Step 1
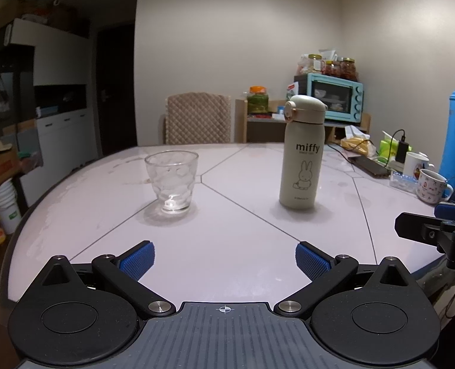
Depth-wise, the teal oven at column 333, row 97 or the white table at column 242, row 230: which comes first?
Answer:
white table
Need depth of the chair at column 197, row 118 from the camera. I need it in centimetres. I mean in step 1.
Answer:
140.1
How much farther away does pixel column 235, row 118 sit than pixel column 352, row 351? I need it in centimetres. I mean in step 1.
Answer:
149.6
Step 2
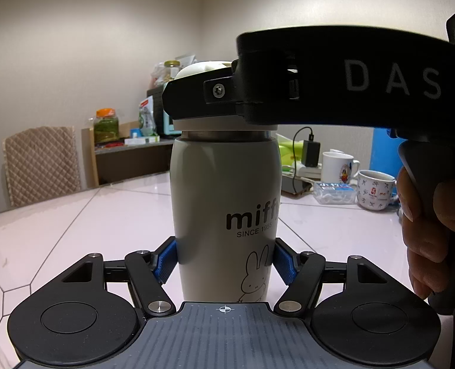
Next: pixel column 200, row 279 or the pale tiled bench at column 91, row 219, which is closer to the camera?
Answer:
pixel column 200, row 279
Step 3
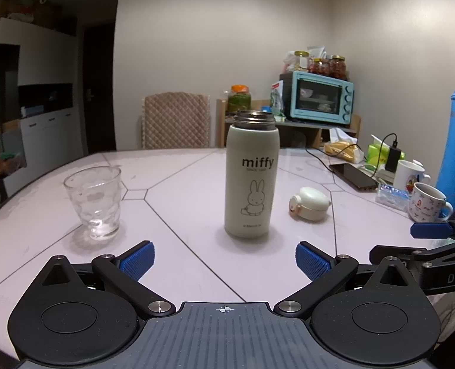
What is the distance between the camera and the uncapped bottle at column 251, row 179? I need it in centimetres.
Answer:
26.2
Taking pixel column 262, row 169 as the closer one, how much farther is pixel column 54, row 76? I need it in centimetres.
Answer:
159.6
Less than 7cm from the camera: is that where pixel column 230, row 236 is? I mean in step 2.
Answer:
no
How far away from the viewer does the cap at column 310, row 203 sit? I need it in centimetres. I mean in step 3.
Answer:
33.9
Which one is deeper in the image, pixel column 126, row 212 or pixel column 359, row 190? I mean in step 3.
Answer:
pixel column 359, row 190
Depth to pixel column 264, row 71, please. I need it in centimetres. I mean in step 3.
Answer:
138.8
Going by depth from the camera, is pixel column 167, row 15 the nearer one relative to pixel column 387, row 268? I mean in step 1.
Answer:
no
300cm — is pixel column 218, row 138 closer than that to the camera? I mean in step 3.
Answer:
yes
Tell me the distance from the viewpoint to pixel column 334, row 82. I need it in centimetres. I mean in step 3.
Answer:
117.0
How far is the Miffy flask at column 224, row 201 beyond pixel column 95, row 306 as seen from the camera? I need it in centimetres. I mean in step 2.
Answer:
5.1
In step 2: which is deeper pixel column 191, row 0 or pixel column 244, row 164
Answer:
pixel column 191, row 0
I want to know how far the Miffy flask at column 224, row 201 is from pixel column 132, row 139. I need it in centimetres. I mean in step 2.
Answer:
105.2
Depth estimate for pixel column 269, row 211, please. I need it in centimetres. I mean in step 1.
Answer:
37.1
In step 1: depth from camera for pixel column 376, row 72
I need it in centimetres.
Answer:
107.6
